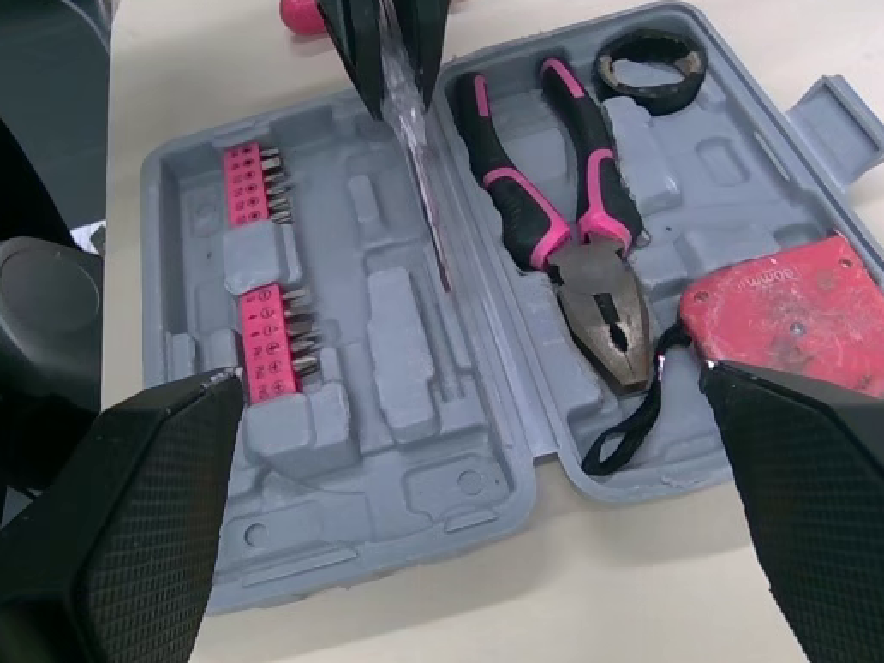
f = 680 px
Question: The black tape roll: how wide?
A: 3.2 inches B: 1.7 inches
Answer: B

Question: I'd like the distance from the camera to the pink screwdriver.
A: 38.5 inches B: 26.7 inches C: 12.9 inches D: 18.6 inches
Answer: C

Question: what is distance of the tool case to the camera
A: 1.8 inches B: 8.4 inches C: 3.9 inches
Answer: B

